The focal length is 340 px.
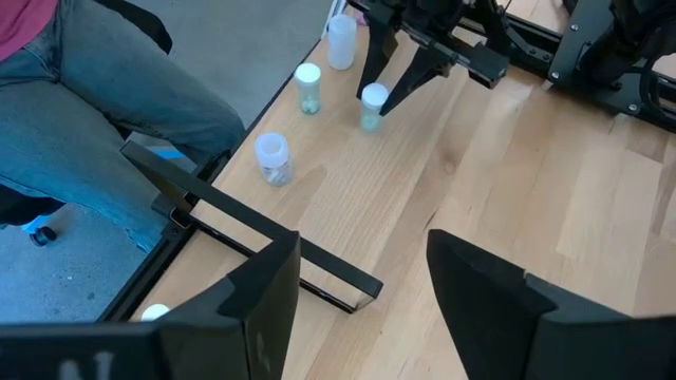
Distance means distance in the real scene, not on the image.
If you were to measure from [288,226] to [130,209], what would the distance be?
54.8 centimetres

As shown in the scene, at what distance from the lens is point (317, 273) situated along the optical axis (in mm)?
339

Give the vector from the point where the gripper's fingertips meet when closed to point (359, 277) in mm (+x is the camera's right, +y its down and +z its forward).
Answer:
(2, 36, 100)

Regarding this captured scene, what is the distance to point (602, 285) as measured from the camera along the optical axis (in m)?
0.389

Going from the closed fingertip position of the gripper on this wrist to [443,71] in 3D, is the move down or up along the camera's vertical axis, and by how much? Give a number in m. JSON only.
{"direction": "up", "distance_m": 0.134}

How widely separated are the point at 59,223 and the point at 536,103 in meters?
1.503

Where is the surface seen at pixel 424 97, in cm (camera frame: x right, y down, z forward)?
(10.7, -11.5, 43.0)

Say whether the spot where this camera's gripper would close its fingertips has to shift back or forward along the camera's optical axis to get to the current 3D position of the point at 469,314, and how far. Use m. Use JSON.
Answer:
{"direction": "back", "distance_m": 0.026}

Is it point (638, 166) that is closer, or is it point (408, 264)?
point (408, 264)

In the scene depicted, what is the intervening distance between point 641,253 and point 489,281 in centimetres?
47.4

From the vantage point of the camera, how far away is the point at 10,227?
119.8 cm

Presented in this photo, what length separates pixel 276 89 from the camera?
149.0 cm

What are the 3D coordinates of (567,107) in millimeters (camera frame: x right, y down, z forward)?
(330, -118, 488)

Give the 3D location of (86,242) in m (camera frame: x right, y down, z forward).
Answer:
(-0.895, 0.190, 1.188)

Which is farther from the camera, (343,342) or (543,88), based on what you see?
(543,88)

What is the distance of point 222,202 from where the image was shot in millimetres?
225

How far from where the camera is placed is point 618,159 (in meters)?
0.456

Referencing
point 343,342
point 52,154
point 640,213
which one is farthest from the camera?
point 52,154

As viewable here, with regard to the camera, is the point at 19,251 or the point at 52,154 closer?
the point at 52,154

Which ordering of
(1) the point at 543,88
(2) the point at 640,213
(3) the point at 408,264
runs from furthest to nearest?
(1) the point at 543,88 > (2) the point at 640,213 > (3) the point at 408,264

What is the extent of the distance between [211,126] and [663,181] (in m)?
0.849

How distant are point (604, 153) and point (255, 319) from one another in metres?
0.553

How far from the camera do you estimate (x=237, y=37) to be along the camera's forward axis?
1.610 metres

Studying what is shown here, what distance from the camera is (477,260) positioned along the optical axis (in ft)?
0.269

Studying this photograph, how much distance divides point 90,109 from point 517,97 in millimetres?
788

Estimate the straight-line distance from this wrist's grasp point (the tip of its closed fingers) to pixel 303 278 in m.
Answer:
0.244

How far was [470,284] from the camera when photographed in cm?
8.2
